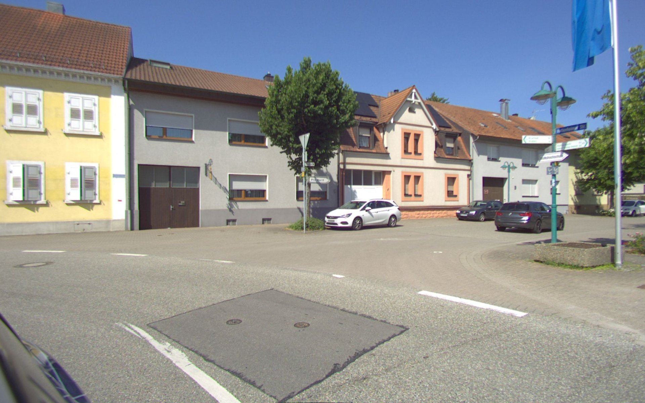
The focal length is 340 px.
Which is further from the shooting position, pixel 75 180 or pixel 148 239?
pixel 75 180

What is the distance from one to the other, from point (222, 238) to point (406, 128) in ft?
54.0

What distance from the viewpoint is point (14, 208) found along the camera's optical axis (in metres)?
14.3

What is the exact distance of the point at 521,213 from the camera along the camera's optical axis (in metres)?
14.6

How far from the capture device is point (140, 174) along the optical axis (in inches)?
660

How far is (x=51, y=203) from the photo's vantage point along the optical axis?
1490 centimetres

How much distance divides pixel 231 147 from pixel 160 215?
199 inches

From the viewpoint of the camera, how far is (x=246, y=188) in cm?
1904

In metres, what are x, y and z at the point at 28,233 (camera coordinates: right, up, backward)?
(-12.49, -1.40, -14.49)

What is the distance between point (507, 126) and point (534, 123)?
8442 mm

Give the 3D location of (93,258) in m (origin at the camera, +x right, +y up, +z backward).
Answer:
(-5.84, -1.47, -8.72)

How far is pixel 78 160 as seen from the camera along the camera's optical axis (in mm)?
15377

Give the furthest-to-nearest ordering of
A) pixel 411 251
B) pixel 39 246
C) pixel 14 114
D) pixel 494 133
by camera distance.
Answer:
pixel 494 133
pixel 14 114
pixel 39 246
pixel 411 251

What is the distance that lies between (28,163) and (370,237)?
1495 cm

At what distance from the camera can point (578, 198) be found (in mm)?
35213

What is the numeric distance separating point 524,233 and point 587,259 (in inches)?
355

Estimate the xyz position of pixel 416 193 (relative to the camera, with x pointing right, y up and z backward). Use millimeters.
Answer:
(7365, 522, -25008)

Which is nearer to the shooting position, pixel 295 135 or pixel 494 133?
pixel 295 135

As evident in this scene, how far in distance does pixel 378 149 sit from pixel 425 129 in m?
4.68

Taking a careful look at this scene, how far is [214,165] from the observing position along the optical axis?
18.0 m

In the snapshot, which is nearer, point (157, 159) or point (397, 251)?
point (397, 251)

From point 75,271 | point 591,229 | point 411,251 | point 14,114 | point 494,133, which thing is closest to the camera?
point 75,271

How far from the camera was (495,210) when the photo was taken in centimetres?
1553
